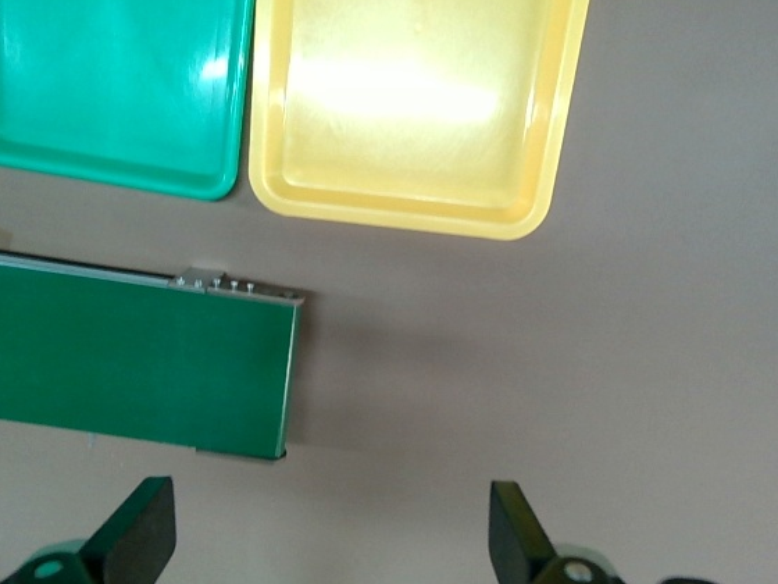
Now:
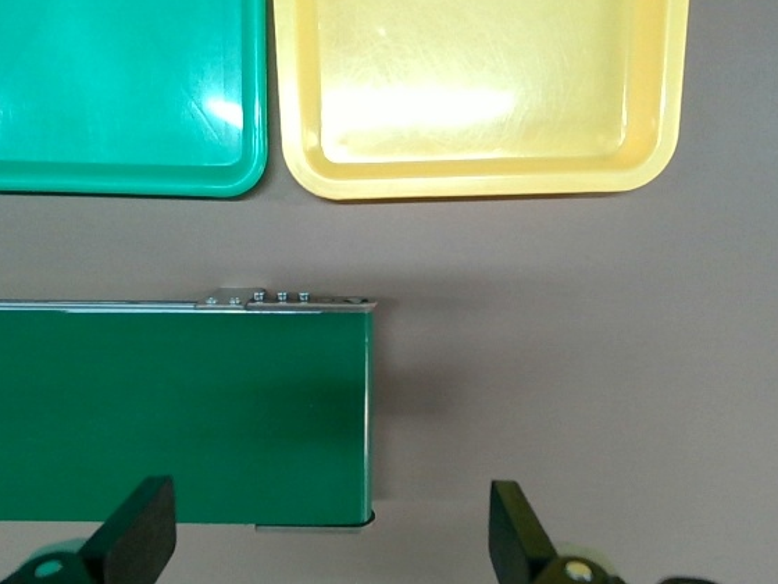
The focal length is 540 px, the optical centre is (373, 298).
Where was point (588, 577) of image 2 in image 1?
on the gripper
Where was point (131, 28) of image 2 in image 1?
[142, 56]
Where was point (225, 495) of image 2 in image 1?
[175, 423]
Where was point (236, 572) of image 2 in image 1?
[180, 482]
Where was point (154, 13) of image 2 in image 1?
[162, 47]
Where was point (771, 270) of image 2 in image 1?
[613, 313]
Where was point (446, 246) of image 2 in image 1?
[368, 260]
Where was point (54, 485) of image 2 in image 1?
[48, 400]
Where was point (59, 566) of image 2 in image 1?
on the gripper
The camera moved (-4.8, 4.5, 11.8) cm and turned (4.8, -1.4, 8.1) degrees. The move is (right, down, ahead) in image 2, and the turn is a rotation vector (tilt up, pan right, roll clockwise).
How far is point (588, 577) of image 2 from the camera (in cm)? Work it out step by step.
Same point in image 1: it moves with the camera, so can't triangulate
Depth ≈ 10.2 cm
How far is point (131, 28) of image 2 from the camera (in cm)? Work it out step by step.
Same point in image 1: (142, 56)
Lens distortion: small
Without the rotation = (142, 56) rotated by (-4.8, 1.4, -8.1) degrees = (137, 143)
Parallax in y = 143 - 28 = 115 px
Pixels from centre = 143 - 298 = -155 px
Depth = (focal length * move down - pixels from centre * move ahead) / parallax = (540 * 4.5 - (-155) * 11.8) / 115 = (2430 - (-1829)) / 115 = 4259 / 115 = 37.0 cm
